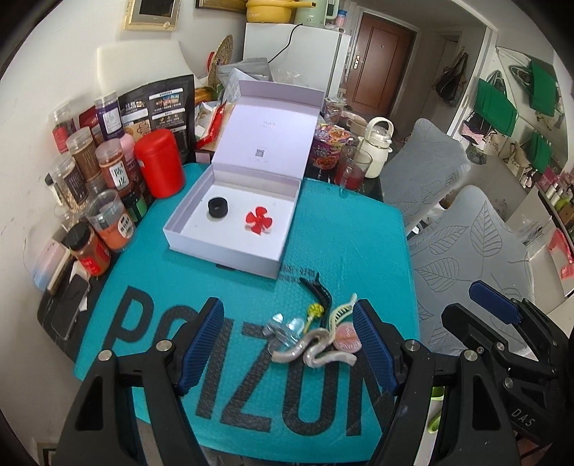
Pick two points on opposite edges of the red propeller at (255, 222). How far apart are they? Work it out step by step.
Physical size ~ 4.7 cm
Opposite edges: (248, 228), (266, 215)
Apparent size = sqrt((266 - 248)**2 + (228 - 215)**2) = 22 px
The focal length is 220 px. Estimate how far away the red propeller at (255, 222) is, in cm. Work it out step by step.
Depth = focal length * physical size / apparent size = 220 * 4.7 / 22 = 47.0 cm
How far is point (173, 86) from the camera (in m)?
0.378
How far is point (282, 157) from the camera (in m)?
0.479
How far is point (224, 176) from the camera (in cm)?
50.8
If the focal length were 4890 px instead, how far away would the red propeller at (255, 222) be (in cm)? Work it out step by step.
Depth = focal length * physical size / apparent size = 4890 * 4.7 / 22 = 1044.7 cm
